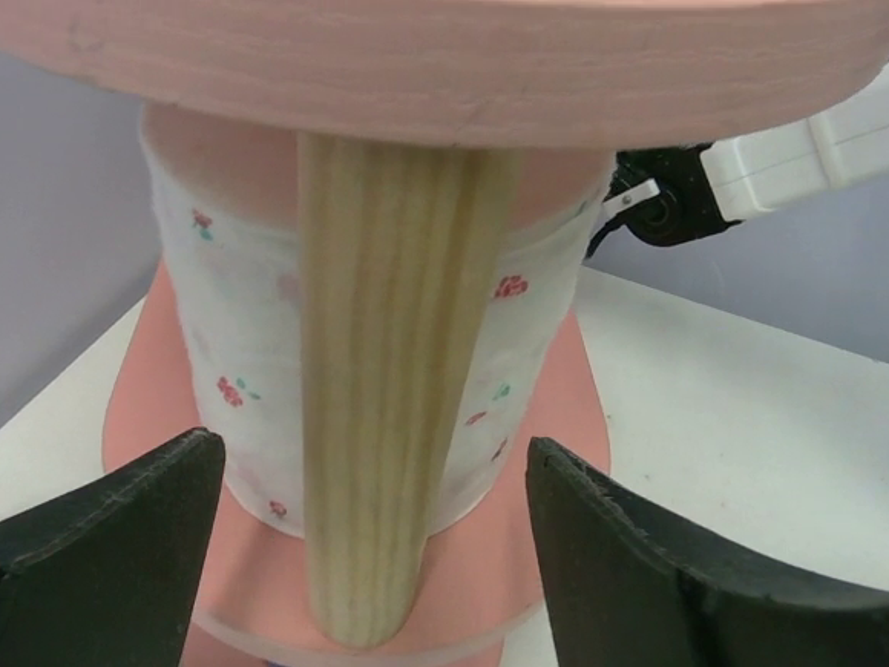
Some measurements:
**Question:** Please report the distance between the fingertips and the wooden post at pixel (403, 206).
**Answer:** ~0.074 m

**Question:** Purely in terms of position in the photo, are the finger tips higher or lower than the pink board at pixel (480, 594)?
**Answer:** higher

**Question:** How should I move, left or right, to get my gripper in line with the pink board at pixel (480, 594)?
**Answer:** right

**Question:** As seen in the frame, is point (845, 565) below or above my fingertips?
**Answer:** below

